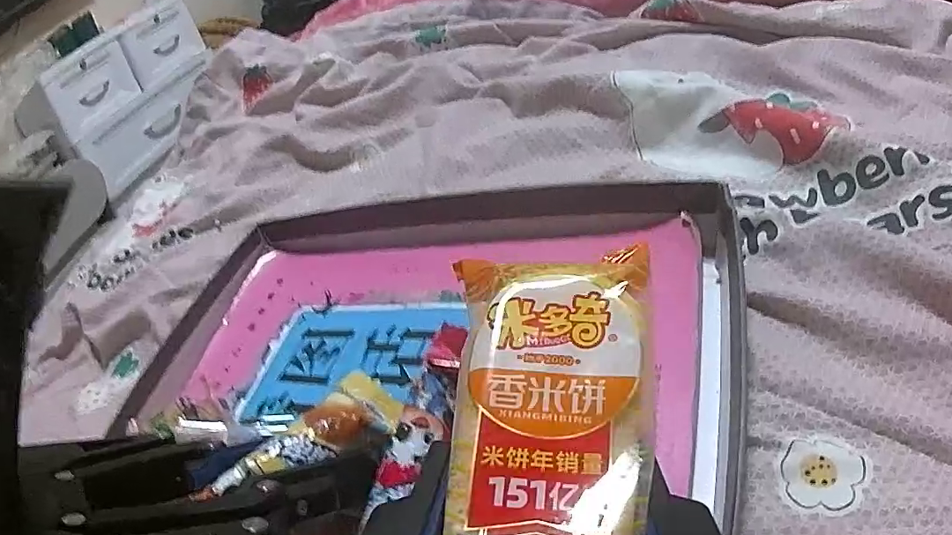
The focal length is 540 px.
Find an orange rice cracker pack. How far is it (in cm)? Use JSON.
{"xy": [551, 433], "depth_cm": 10.0}
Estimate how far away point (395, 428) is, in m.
0.183
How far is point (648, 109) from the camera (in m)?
0.319
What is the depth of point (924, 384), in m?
0.163
